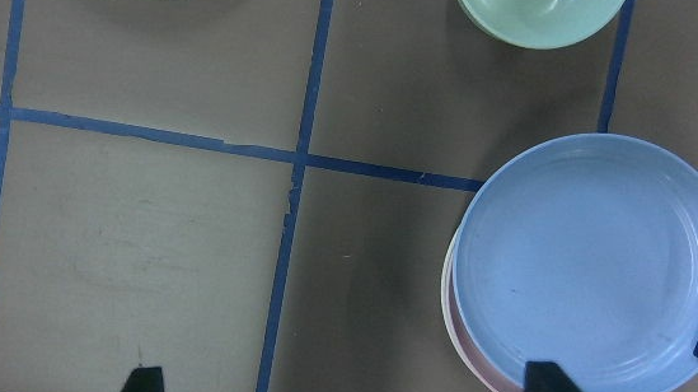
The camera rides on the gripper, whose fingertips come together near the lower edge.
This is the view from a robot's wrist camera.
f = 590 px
How far ahead along the tool axis is the light blue plate at <577, 252> from the TCP? Roughly is fine. Answer: 327 mm
Where's the light blue plate at <577, 252> relative to the claw, left or right? Answer: right
